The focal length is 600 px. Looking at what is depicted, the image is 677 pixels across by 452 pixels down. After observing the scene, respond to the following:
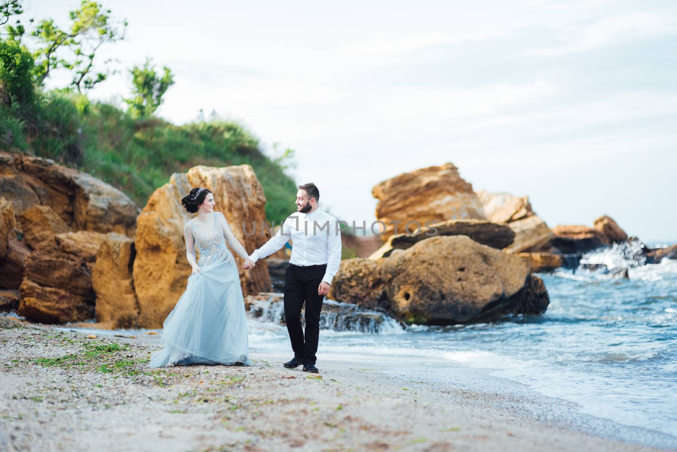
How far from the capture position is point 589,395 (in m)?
6.52

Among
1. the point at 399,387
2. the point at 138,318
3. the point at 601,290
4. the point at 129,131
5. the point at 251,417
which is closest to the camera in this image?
the point at 251,417

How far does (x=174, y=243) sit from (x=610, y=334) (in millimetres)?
8459

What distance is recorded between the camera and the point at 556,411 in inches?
225

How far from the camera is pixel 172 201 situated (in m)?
12.9

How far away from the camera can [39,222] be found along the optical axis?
1352 centimetres

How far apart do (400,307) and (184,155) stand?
69.4 ft

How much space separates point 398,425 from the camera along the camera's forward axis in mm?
3996

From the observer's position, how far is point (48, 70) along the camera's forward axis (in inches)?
954

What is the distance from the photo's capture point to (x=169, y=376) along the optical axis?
19.1 ft

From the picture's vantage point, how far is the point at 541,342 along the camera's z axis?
1083cm

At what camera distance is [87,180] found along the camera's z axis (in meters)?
15.7

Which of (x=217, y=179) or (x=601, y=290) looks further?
(x=601, y=290)

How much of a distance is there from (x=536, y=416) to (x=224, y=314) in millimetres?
3366

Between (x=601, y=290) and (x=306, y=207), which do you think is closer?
(x=306, y=207)

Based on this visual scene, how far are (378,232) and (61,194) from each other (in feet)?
65.0

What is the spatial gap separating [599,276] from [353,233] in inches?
538

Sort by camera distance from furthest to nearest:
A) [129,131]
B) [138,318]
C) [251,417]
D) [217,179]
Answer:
[129,131] > [217,179] > [138,318] > [251,417]

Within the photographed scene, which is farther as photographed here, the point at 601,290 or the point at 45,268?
the point at 601,290

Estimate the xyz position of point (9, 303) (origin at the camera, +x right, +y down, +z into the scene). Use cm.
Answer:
(-633, 150, 1161)

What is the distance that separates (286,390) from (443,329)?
833 centimetres

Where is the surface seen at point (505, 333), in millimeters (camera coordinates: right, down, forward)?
(3327, 2132, 11977)

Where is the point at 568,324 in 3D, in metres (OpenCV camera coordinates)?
(5.10, 2.18, 13.34)
